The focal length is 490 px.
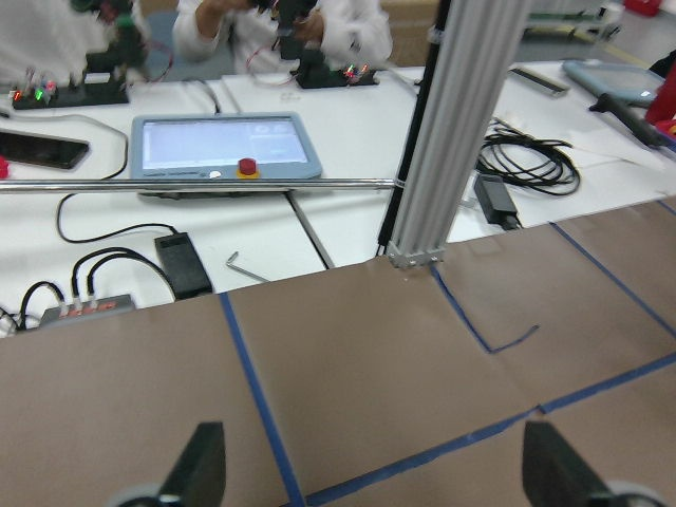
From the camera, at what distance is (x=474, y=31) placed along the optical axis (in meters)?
0.377

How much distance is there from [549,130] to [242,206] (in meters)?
0.605

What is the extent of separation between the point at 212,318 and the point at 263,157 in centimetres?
37.3

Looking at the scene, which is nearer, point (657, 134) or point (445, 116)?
point (445, 116)

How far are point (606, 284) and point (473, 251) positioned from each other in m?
0.149

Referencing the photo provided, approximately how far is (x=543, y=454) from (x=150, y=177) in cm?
64.7

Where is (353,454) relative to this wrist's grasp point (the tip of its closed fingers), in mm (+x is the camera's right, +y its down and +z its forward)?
(-2, 103, 233)

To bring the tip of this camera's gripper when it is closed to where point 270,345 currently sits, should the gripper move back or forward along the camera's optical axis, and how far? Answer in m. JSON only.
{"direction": "forward", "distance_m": 0.275}

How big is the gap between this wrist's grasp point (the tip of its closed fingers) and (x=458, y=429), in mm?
286

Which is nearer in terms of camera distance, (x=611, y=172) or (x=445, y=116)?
(x=445, y=116)

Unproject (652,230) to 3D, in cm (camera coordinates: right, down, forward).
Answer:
(37.8, -3.0, 59.3)

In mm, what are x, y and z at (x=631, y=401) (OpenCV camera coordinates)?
(270, 136, 454)

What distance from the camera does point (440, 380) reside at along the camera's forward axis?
0.440 metres

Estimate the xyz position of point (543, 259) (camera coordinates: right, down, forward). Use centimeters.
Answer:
(22.3, 0.4, 53.8)

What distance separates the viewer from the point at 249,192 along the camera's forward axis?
2.218 ft

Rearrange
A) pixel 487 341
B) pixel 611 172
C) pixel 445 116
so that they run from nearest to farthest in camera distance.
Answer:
pixel 445 116 < pixel 487 341 < pixel 611 172

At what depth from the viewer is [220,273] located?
522 mm

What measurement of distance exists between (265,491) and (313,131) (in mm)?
602

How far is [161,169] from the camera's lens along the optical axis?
0.691 meters

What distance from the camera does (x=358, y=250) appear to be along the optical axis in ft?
1.875

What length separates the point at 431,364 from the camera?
0.447m

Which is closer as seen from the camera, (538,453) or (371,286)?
(538,453)

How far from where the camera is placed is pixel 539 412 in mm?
435

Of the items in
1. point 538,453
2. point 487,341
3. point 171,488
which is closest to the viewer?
point 171,488

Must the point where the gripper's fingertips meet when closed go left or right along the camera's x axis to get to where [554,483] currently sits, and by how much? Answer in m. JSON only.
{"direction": "right", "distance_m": 0.042}

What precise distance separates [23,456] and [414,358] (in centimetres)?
31.9

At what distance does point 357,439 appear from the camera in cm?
40.0
